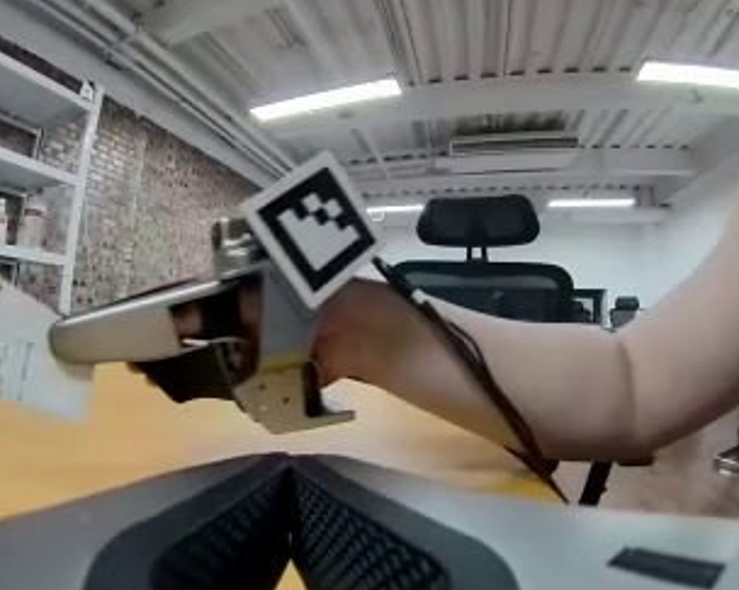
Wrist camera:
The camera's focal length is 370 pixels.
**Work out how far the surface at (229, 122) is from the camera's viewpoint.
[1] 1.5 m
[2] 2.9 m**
2

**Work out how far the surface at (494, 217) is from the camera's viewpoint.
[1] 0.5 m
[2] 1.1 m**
2

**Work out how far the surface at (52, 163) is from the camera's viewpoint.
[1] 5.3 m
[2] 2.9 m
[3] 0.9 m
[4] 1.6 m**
4

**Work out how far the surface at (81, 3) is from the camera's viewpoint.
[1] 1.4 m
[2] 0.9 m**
1

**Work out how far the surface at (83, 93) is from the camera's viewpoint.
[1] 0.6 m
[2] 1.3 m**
2

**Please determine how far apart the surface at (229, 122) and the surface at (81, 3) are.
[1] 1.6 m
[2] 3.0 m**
1

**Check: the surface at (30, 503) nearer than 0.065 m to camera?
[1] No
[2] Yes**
1

